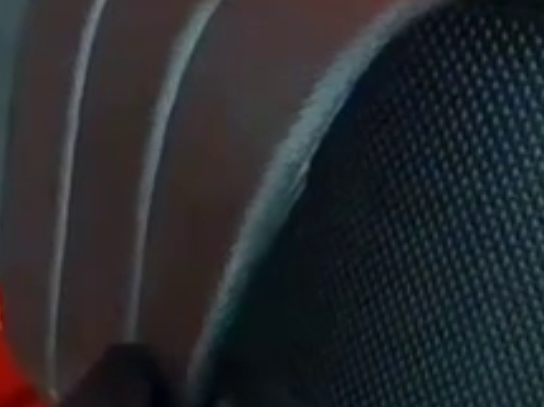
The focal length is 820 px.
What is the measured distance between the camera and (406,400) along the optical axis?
14.1cm

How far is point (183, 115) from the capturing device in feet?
0.355

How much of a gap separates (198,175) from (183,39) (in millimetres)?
21

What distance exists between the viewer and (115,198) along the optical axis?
4.63 inches

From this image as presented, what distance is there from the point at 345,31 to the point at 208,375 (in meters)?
0.042

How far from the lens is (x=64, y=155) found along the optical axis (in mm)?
130

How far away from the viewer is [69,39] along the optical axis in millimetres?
132

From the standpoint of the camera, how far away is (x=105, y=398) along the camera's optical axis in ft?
0.270

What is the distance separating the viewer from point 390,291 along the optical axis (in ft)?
0.449

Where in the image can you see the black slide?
(365, 256)

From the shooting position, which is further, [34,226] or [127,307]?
[34,226]

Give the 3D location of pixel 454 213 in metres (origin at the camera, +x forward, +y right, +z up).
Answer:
(0.132, 0.026, -0.002)

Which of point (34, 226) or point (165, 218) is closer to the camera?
point (165, 218)

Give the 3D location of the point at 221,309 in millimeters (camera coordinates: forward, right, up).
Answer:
(93, -6, -12)

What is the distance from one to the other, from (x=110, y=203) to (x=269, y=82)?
0.034m

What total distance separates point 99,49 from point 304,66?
0.141ft

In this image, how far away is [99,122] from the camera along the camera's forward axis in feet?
0.403
